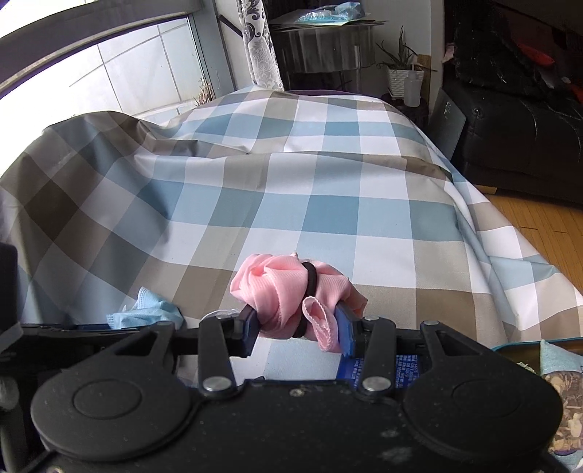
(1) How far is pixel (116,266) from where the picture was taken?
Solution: 28.0 cm
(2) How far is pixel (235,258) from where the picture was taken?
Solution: 29.6 cm
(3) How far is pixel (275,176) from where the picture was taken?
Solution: 35.7 cm
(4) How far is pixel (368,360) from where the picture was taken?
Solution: 6.6 cm
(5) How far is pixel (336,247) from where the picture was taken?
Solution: 28.7 cm
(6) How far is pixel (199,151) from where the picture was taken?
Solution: 41.7 cm
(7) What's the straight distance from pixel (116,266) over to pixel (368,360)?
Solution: 32.3 cm
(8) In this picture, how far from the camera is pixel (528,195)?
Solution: 79.7 cm
